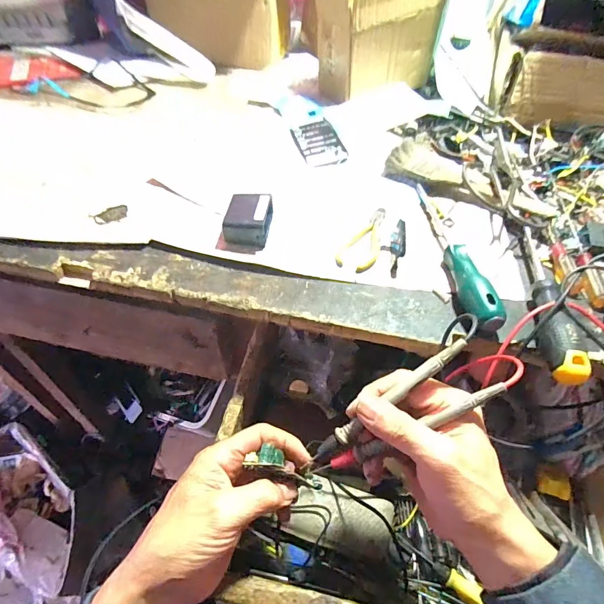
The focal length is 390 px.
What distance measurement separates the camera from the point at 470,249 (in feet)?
1.302

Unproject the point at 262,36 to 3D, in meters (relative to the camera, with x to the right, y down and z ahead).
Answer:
(-0.061, -0.416, 0.616)

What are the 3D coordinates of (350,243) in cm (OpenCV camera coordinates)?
(4.9, -5.8, 39.1)

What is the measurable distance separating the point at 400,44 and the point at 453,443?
1.717 feet

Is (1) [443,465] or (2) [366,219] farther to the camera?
(2) [366,219]

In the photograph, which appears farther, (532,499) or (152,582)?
(532,499)

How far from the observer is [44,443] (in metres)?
0.956

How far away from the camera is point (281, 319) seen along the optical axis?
343mm

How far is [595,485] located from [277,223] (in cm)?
42.4

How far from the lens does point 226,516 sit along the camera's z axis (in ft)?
0.841

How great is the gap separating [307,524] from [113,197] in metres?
0.399

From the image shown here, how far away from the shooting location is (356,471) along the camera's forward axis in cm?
40.8

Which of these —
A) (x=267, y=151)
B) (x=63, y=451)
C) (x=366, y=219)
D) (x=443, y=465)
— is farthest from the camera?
(x=63, y=451)

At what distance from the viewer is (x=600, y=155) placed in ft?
1.483

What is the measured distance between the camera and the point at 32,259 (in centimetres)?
37.4

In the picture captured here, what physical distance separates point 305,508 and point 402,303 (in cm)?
21.9

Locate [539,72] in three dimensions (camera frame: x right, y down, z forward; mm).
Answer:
(293, -282, 479)

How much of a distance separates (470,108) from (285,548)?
581 mm

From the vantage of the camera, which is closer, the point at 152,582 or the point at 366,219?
the point at 152,582

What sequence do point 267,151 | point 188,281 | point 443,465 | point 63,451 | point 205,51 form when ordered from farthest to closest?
point 63,451, point 205,51, point 267,151, point 188,281, point 443,465

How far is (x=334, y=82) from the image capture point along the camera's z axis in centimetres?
56.0

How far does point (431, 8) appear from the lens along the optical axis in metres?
0.512

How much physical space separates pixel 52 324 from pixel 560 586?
0.595 meters
